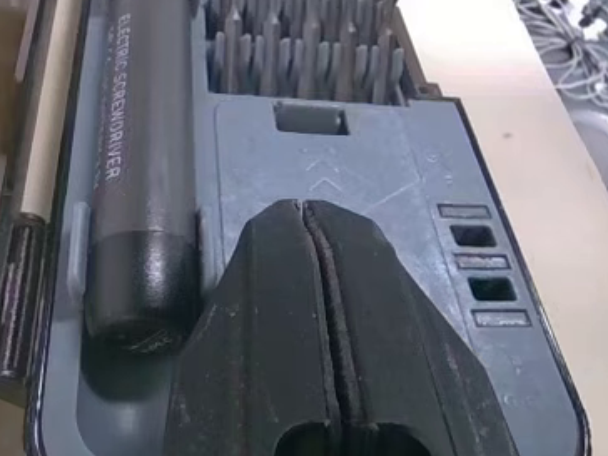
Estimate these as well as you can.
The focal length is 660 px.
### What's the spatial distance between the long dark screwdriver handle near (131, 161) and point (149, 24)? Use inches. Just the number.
1.3

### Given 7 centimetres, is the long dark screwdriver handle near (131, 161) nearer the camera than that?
No.

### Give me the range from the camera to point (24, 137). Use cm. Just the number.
11.4

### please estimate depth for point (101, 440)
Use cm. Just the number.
8.5

